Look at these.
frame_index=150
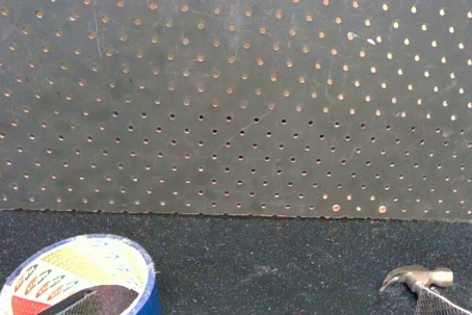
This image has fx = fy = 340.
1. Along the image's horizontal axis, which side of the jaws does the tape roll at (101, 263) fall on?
Left
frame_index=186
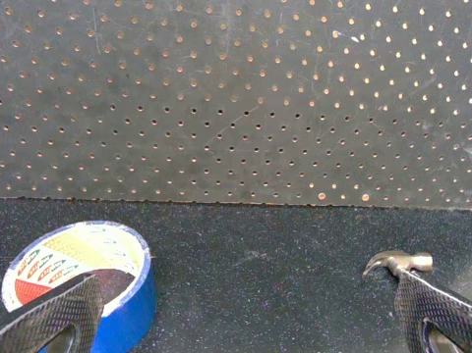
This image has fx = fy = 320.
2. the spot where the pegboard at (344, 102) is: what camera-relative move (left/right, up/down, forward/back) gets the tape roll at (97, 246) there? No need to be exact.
Right by 8 inches; up by 5 inches; forward by 2 inches
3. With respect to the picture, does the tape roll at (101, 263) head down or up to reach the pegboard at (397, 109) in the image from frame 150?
Up
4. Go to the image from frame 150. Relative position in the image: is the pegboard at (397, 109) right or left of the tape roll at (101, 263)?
Right
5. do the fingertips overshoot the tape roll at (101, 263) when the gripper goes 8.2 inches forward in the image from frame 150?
Yes
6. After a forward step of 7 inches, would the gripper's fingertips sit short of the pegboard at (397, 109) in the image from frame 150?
Yes
